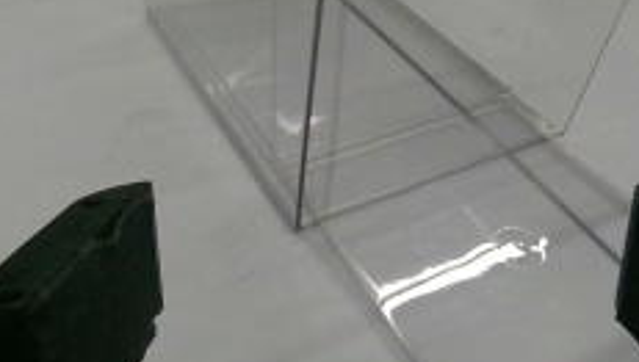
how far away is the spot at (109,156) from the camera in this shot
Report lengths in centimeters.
26.5 cm
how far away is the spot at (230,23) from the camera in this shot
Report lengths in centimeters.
23.9 cm
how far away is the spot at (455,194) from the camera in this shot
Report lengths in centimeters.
26.9 cm
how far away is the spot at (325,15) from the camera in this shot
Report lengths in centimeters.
17.9 cm
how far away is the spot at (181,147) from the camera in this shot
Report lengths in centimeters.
27.3 cm
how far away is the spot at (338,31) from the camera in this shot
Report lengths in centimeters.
18.7 cm
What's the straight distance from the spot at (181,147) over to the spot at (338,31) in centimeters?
11.4 cm
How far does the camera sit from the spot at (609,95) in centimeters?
33.8 cm
